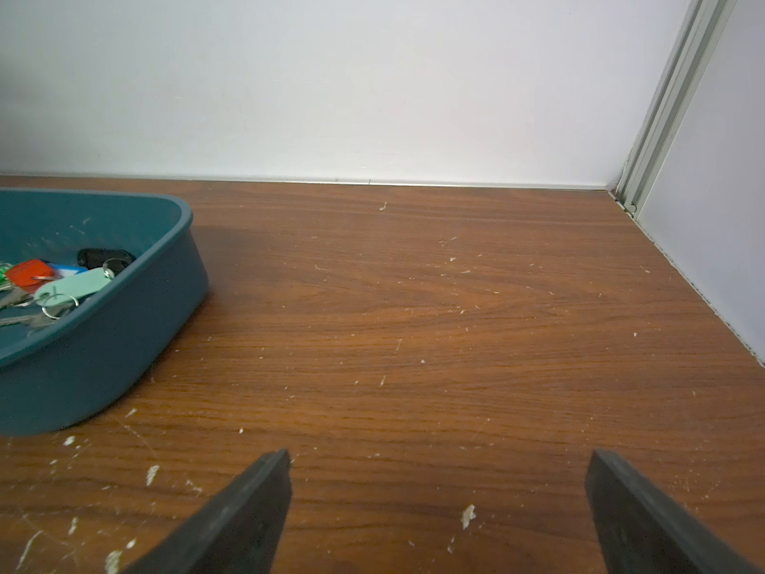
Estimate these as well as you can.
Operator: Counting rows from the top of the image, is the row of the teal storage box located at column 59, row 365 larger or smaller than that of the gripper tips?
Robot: The row number is smaller for the teal storage box located at column 59, row 365.
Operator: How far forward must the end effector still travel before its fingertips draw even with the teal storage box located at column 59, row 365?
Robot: 7.0 centimeters more.
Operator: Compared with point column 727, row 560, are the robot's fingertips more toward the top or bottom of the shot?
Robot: The robot's fingertips are nearer the top of the shot than point column 727, row 560.
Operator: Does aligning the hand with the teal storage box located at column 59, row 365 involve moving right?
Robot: No
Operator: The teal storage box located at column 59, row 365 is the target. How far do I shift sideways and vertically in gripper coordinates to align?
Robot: Go 19.2 centimeters to the left and 2.2 centimeters down.
